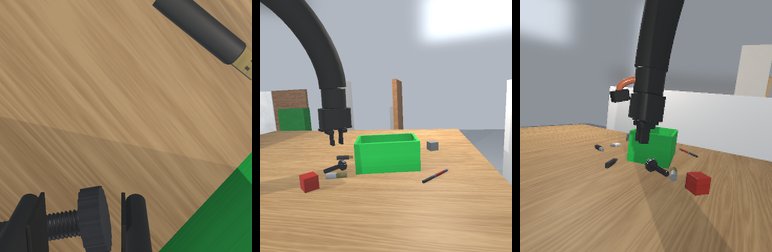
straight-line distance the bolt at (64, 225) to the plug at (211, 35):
9.9 cm
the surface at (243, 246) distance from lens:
12.0 cm
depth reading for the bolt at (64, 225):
14.4 cm
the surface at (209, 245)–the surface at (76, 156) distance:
6.9 cm
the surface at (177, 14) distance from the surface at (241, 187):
7.6 cm
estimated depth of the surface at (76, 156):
15.5 cm
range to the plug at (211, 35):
12.8 cm
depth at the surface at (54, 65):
14.4 cm
